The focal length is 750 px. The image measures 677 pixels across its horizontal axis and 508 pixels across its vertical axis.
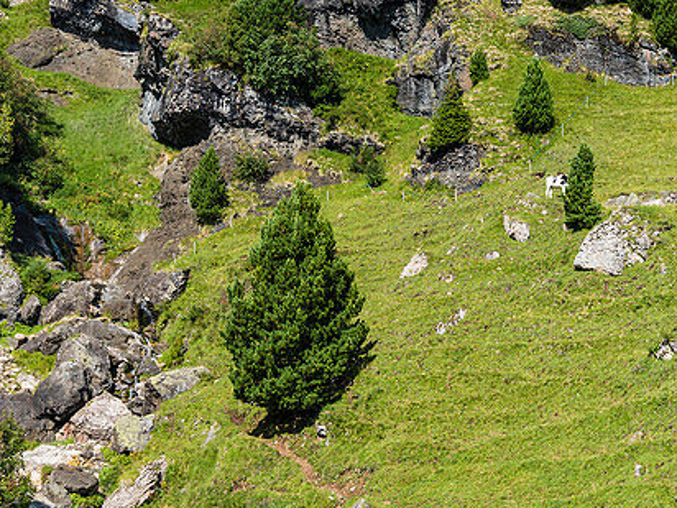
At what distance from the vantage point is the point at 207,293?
66560 millimetres

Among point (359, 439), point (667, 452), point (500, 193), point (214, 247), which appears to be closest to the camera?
point (667, 452)

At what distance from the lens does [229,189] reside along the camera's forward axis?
8068 cm

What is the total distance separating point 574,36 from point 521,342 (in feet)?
136

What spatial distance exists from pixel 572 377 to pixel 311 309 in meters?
16.8

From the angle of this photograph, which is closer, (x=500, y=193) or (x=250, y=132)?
(x=500, y=193)

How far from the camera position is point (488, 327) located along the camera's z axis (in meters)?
44.6

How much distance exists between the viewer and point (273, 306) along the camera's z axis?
157 ft

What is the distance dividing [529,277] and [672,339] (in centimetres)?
1226

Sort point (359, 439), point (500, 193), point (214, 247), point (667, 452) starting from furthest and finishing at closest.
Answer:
point (214, 247) > point (500, 193) > point (359, 439) > point (667, 452)

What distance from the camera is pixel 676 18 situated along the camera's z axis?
67391mm

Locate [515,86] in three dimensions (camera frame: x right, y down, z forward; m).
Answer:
(16.99, -15.98, 68.74)

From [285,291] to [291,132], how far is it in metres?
37.6

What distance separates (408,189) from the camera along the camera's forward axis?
229 feet

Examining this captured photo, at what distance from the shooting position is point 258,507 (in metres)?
42.3

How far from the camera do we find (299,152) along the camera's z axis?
8158 centimetres

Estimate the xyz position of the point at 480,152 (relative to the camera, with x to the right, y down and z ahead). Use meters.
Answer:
(12.85, -9.05, 64.83)

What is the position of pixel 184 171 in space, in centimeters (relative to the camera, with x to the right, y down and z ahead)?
(-1495, -887, 8506)

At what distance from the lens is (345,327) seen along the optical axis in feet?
158

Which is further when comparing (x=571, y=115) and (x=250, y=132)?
(x=250, y=132)

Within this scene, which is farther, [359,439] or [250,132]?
[250,132]

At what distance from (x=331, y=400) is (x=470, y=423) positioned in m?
9.94

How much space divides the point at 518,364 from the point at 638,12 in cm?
4831
